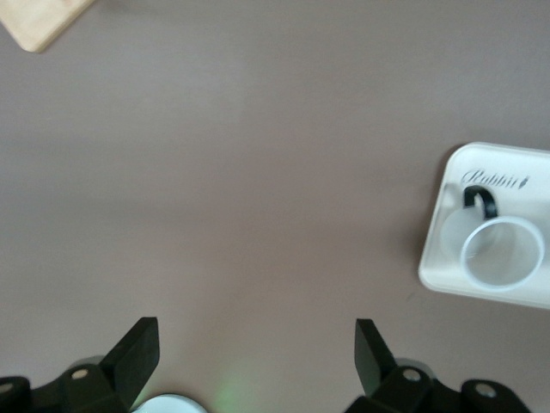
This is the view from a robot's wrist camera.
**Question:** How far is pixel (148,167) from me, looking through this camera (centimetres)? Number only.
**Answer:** 51.0

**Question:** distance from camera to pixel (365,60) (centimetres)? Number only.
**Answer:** 44.0

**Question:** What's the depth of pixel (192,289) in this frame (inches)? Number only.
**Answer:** 22.0

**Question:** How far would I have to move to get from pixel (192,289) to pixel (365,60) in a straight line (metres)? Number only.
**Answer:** 0.438

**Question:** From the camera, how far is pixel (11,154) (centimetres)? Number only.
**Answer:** 52.7

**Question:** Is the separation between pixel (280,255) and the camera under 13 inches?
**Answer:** no

